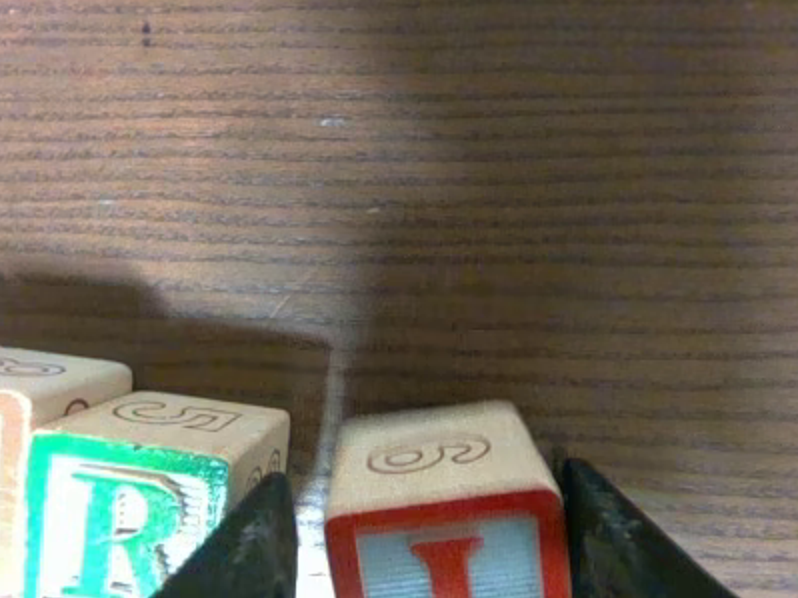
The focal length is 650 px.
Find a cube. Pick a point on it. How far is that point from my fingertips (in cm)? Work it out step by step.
Where the fingertips would meet: pixel (412, 530), depth ≈ 9.5 cm
Cube: pixel (445, 503), depth ≈ 8.3 cm
Ahead = object depth − fingertip depth = 8.3 − 9.5 = -1.2 cm
Right of the fingertips ≈ 0.4 cm
Down from the fingertips ≈ -0.8 cm
Distance = √(ahead² + right² + down²) = √((-1.2)² + 0.4² + (-0.8)²) = 1.5 cm
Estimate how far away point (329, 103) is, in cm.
11.6
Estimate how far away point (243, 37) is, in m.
0.117
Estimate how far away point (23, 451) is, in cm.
9.2
